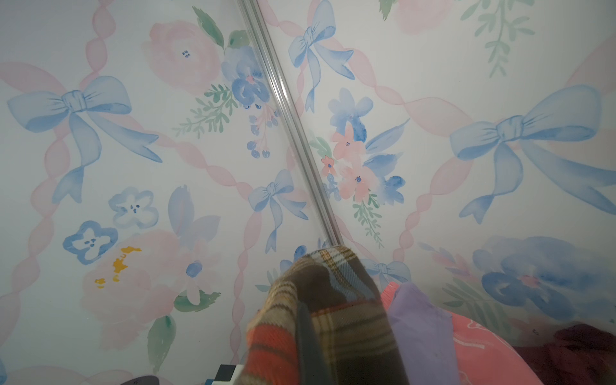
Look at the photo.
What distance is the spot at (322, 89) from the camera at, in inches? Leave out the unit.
19.6
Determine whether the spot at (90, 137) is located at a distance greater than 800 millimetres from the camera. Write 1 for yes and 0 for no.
0
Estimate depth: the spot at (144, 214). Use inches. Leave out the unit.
15.3
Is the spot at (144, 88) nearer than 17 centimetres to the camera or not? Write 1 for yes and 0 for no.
0
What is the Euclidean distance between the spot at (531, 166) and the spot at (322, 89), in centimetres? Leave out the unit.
37.9
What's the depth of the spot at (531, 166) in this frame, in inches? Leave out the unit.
11.7
